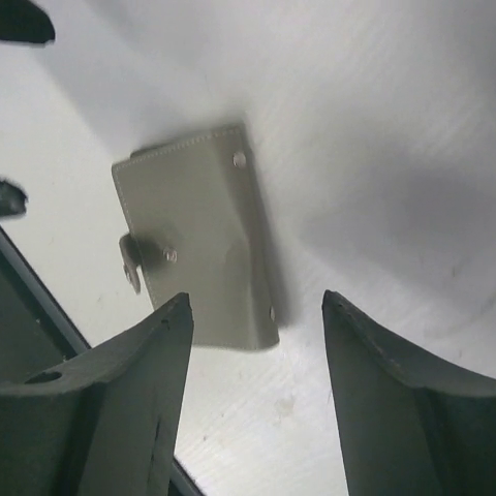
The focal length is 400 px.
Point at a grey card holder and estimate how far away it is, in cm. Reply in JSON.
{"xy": [185, 190], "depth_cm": 19.1}
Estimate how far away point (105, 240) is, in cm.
25.5
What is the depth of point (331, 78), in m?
0.158
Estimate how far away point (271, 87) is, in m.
0.172
